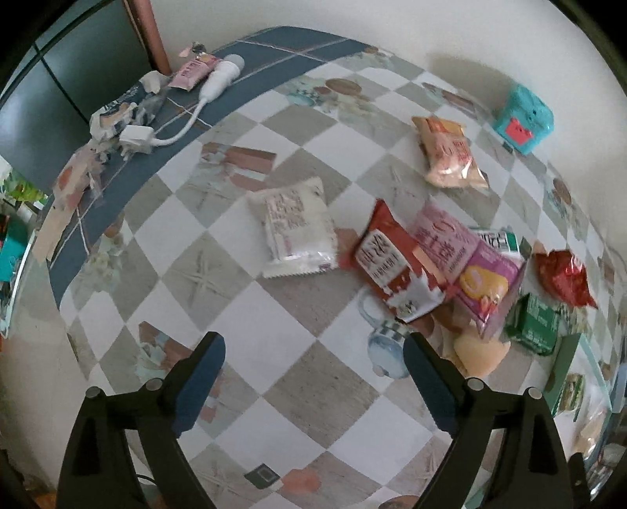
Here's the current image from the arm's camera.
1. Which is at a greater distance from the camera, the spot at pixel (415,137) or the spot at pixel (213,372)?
The spot at pixel (415,137) is the farther one.
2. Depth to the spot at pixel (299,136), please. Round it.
Maybe 23 centimetres.
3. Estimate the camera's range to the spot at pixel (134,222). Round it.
Looks like 20 centimetres.
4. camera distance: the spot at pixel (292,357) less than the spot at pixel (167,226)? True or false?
True
